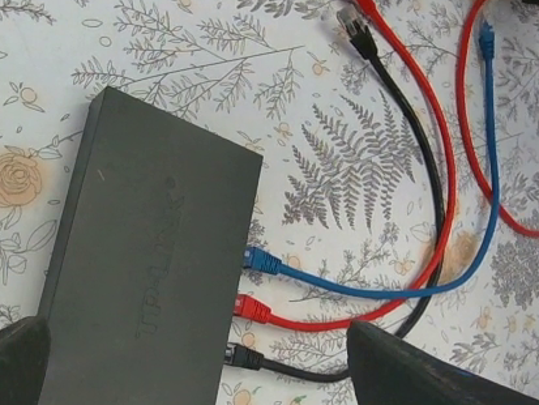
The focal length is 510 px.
If a banner gradually covered the image from the bottom up, which of the black plug seen at (244, 356) or the switch seen at (154, 267) would be hidden first?
Answer:
the black plug
To shift a zoomed-in viewing window from the switch seen at (154, 267) over to the blue plug seen at (261, 261), would the window move right or left?
Answer:
right
Would light from a torch held at the black plug seen at (244, 356) have to travel left or right across the picture to reach the switch seen at (154, 267)?
Answer:
left
